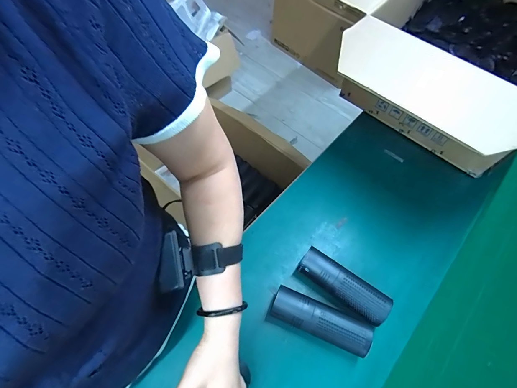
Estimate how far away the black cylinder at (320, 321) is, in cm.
47.5
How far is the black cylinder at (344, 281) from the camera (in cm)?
50.7
